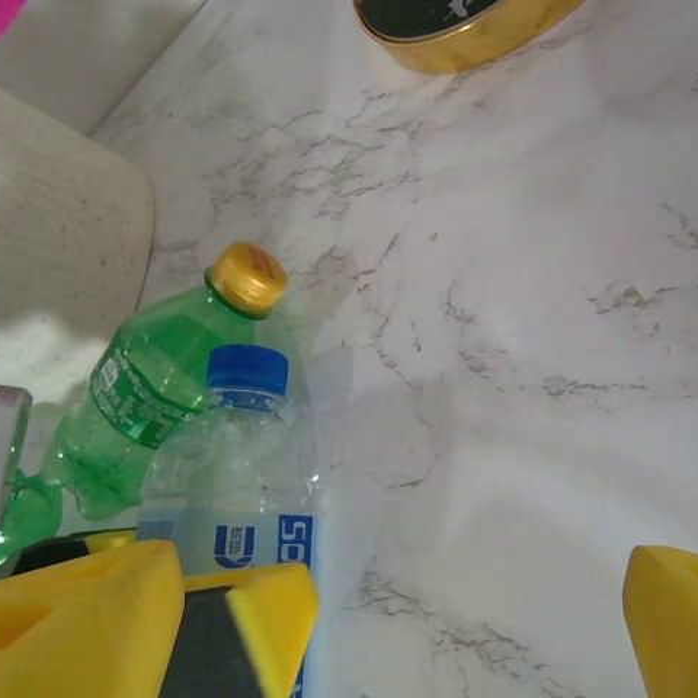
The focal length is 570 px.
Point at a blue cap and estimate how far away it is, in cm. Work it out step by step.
Position in the image: (240, 367)
Edges: (209, 364), (287, 372)
Size in the image = sqrt((287 - 209)^2 + (372 - 364)^2) = 78 px
Physical size ≈ 2.9 cm
Distance = focal length * physical size / size in the image = 570 * 2.9 / 78 = 21.2 cm
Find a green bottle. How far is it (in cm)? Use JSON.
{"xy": [146, 388], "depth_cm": 23.2}
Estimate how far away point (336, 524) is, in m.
0.219
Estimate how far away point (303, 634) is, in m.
0.162
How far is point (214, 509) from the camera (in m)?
0.197
